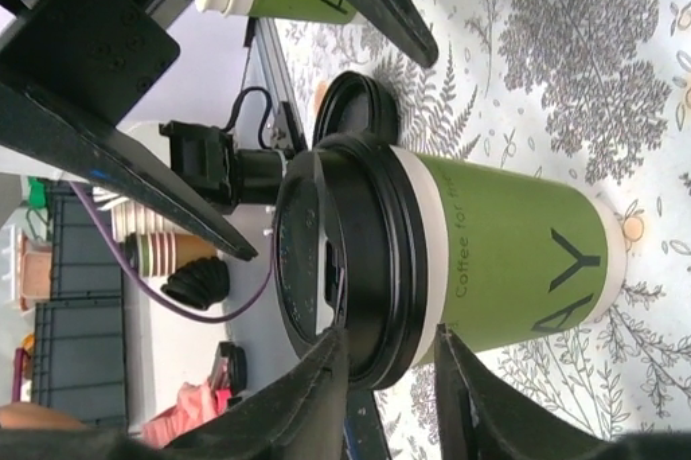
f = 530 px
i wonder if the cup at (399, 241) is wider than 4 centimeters yes
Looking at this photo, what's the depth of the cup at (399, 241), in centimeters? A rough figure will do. Its depth is about 15 centimeters.
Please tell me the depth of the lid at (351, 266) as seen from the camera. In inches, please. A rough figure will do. It's roughly 6 inches from the lens.
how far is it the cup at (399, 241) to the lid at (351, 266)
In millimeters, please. ~16 millimeters
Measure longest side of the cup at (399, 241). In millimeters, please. Somewhere around 130 millimeters.
